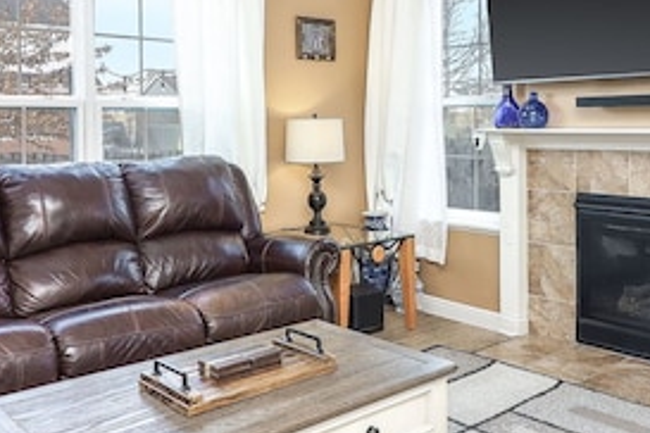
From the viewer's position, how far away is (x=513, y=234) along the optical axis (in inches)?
165

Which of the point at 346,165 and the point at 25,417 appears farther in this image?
the point at 346,165

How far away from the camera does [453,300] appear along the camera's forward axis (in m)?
4.66

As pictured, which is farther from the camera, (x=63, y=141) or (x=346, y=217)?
(x=346, y=217)

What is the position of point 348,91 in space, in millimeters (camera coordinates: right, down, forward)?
(162, -840, 4824)

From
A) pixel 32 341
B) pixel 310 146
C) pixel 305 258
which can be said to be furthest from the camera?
pixel 310 146

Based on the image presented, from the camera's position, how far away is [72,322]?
9.26 ft

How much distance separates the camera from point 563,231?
405 cm

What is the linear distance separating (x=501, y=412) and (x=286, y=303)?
40.6 inches

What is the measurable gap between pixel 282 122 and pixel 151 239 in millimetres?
1325

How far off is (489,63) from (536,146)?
2.07 feet

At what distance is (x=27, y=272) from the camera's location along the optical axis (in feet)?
10.2

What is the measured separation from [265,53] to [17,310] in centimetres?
210

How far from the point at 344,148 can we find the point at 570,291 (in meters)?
1.59

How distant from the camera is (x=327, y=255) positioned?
360cm

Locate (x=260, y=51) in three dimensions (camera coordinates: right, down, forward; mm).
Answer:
(-367, -961, 4181)

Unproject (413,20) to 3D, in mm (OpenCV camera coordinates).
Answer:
(546, -1217, 4420)

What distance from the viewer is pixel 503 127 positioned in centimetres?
404

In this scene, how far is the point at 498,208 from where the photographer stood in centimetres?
443

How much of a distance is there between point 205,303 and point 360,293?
138 cm

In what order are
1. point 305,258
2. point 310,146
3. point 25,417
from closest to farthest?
point 25,417
point 305,258
point 310,146

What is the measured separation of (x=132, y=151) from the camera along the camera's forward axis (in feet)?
13.3

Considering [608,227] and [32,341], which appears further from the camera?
[608,227]
